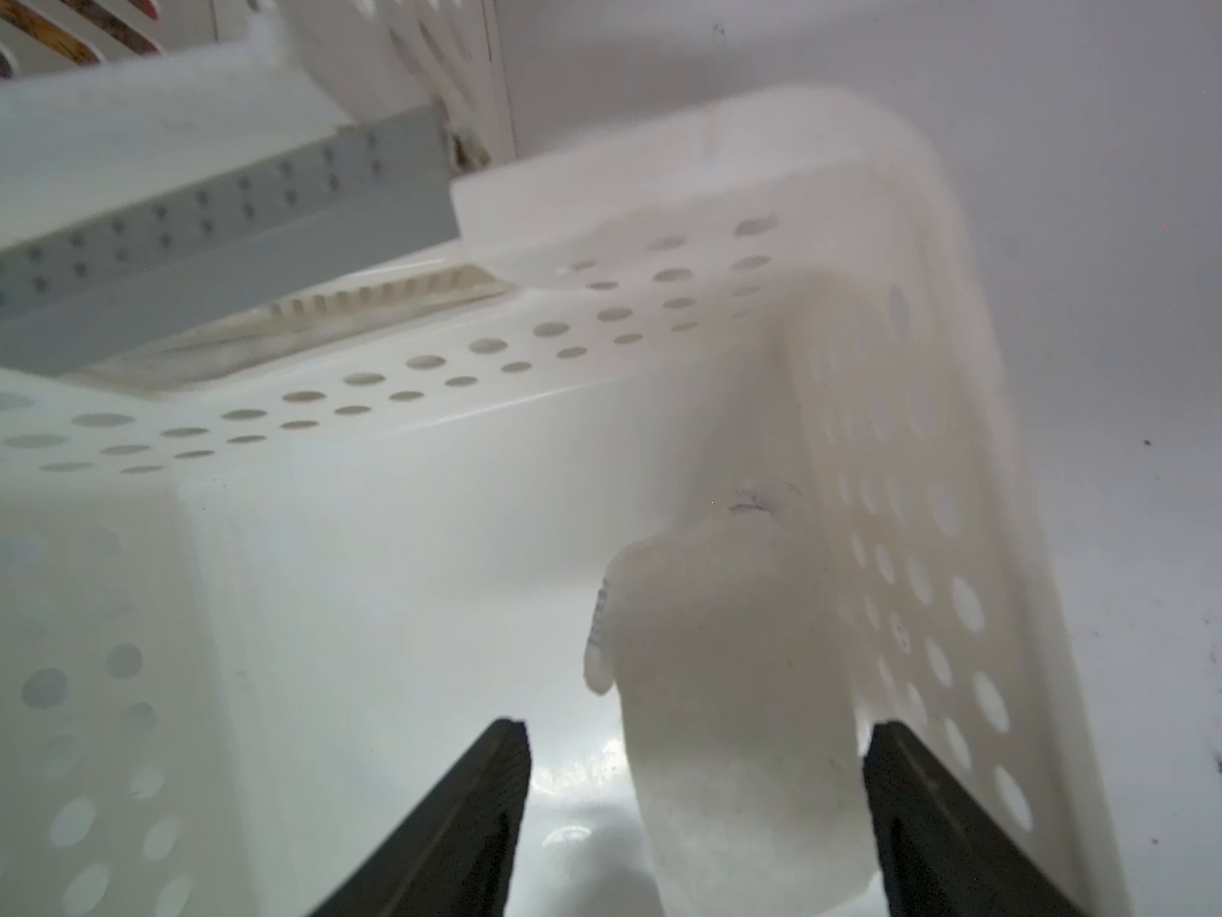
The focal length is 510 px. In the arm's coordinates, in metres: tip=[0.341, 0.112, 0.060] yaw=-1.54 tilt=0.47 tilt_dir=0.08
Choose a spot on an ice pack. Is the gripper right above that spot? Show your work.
Ice pack: pixel (734, 716)
Where the gripper would land: (692, 732)
Gap right in the picture: about 0.009 m
Gap up in the picture: about 0.003 m
Picture right, in the arm's axes = (cos(yaw), sin(yaw)) = (cos(-1.54), sin(-1.54)) = (0.031, -1.000)
Picture up, in the arm's axes = (-sin(yaw), cos(yaw)) = (1.000, 0.031)
Move = gap right * picture right + gap up * picture up = 0.009 * (0.031, -1.000) + 0.003 * (1.000, 0.031) = (0.003, -0.009) m
Goal = tip + move = (0.341, 0.112) + (0.003, -0.009) = (0.344, 0.103) m
Distance to move = sqrt(0.003^2 + (-0.009)^2) = 0.009 m
Lined up (within 0.02 m)? 0.009 < 0.02, so yes
